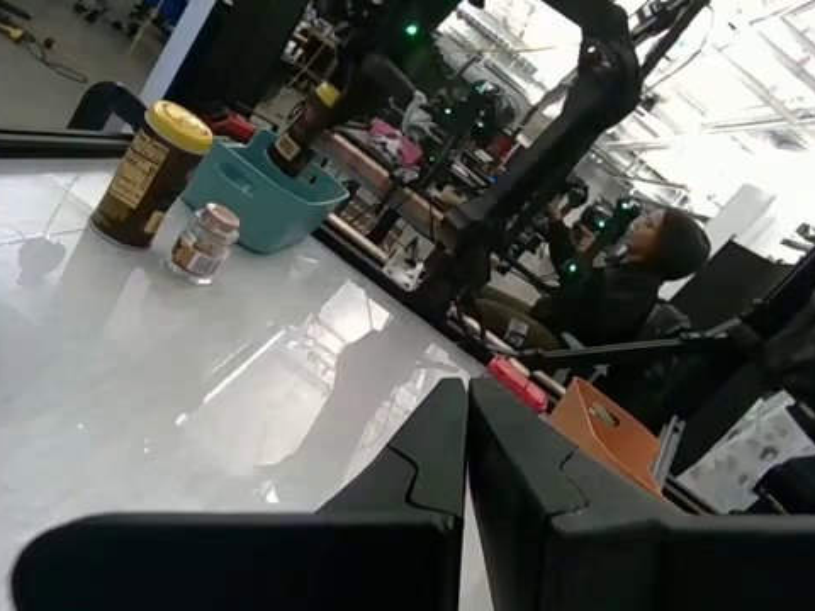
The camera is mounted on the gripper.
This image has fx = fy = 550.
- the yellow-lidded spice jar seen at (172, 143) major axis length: 12 cm.
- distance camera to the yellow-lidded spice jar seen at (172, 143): 40 cm.
